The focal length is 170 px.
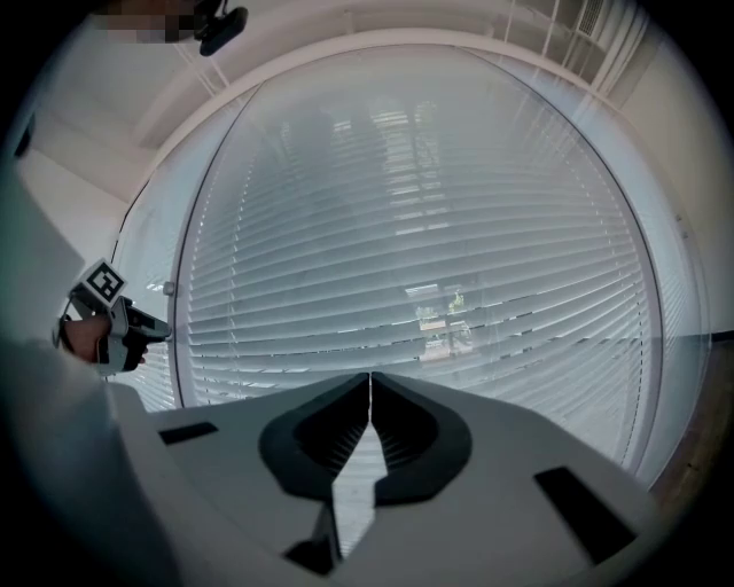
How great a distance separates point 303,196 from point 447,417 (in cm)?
32.9

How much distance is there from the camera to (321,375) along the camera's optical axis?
21.1 centimetres

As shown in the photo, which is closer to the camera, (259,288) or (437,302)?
(437,302)

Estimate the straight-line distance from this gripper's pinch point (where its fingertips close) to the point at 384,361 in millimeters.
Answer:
106

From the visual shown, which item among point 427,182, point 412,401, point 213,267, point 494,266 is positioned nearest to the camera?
point 412,401

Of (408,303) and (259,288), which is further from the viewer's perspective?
(259,288)

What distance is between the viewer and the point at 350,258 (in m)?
0.232

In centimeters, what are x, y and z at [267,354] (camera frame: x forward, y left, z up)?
(22.9, 15.0, -9.6)

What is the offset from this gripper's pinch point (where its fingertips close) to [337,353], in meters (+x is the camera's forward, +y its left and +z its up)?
(0.108, 0.032, -0.028)

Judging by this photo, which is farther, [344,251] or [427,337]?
[344,251]

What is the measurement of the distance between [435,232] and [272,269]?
0.809 ft

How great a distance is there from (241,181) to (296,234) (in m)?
0.249

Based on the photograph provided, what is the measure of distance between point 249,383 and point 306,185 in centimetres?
34.7

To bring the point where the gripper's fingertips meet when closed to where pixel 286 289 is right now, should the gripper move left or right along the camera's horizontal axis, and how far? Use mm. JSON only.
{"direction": "left", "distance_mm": 113}

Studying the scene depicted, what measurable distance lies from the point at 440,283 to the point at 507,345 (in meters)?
0.119

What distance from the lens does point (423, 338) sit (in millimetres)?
201

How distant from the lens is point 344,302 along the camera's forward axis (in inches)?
8.81

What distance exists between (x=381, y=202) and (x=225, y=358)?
36.5cm

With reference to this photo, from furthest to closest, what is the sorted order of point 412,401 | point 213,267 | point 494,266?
point 213,267 > point 494,266 > point 412,401

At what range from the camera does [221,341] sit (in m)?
0.247

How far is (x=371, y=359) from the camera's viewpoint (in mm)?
206

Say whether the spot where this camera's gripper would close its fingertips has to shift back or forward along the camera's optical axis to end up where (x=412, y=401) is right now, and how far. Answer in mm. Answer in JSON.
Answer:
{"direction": "back", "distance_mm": 41}

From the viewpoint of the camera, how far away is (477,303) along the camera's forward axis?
197 millimetres

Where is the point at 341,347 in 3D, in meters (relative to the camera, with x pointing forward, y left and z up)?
(0.215, 0.035, -0.073)

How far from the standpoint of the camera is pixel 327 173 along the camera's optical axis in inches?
10.44

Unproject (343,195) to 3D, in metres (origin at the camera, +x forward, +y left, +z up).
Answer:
(0.251, 0.039, 0.150)

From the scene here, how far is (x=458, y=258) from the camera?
0.209 metres
